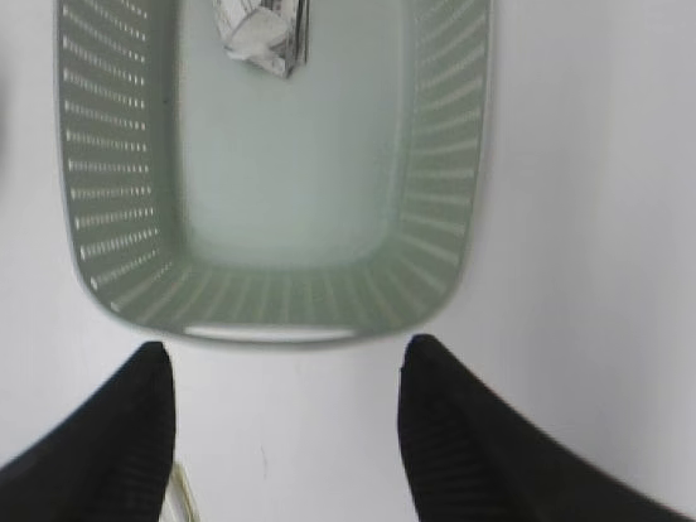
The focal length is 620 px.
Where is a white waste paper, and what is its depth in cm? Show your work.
Pixel: (262, 14)
Endpoints: (218, 29), (308, 29)
Apparent span = 308 − 218 = 90 px
Real span ≈ 4.2 cm
Distance from the camera = focal length × real span ÷ apparent span = 620 × 4.2 ÷ 90 = 28.9 cm
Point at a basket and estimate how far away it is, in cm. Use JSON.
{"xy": [246, 206], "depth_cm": 30.8}
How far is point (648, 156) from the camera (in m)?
0.301
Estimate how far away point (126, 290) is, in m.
0.250
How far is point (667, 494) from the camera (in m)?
0.324
